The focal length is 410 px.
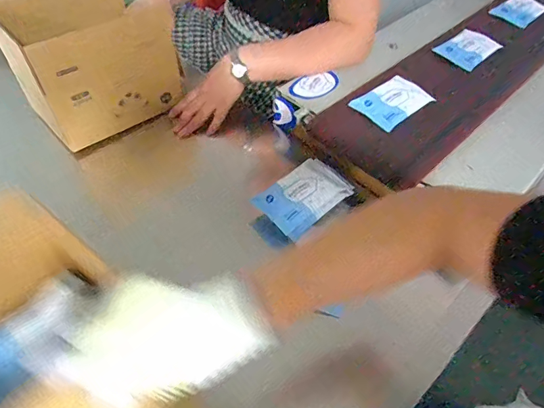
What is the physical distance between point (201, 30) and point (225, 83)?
50.3 centimetres

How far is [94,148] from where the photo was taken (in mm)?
793

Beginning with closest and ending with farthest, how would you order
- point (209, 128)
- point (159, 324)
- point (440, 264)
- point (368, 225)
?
point (159, 324) < point (440, 264) < point (368, 225) < point (209, 128)

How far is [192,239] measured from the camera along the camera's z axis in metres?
0.871

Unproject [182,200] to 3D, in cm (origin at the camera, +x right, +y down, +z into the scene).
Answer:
(-17.8, -0.7, 84.7)

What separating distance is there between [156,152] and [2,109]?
97.6cm

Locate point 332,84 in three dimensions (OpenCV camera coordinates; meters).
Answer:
(0.116, -0.228, 0.776)

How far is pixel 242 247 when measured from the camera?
0.871m

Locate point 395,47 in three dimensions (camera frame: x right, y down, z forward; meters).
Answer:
(0.278, -0.352, 0.905)

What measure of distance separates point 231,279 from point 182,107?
546mm

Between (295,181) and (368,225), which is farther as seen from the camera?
(295,181)

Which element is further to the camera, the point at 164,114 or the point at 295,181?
the point at 164,114

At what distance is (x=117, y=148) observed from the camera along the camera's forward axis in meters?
0.804

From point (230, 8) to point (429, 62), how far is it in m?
0.542

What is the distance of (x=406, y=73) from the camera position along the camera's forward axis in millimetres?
936

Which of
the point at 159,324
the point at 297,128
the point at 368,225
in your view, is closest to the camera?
the point at 159,324

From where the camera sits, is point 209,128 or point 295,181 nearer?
point 295,181

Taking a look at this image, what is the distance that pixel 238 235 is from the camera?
2.840 ft

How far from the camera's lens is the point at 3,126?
1.434 meters

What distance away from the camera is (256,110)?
2.593 ft

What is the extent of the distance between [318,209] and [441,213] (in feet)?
0.776

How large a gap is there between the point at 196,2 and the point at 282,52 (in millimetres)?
430

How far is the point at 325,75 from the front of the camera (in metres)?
0.788
